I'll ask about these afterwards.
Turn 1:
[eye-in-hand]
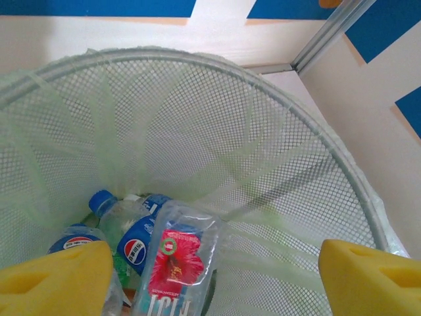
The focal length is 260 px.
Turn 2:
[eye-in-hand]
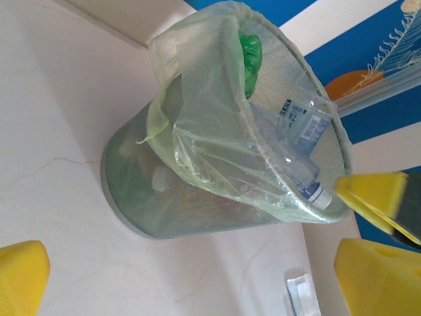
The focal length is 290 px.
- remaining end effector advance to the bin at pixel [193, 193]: 8.0 inches.
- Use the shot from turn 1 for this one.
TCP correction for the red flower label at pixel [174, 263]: 1.2 inches to the left, 3.6 inches down.
